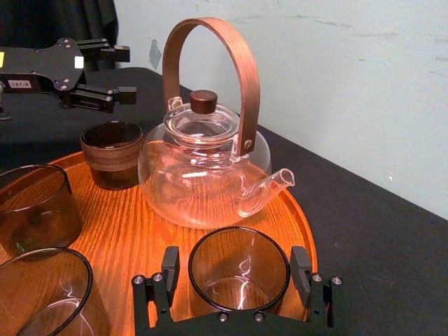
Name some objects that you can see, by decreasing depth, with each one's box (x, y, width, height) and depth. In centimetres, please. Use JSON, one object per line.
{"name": "round wooden tray", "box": [52, 152, 265, 183], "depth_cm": 26.9}
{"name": "clear glass teapot", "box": [139, 18, 155, 211], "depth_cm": 25.0}

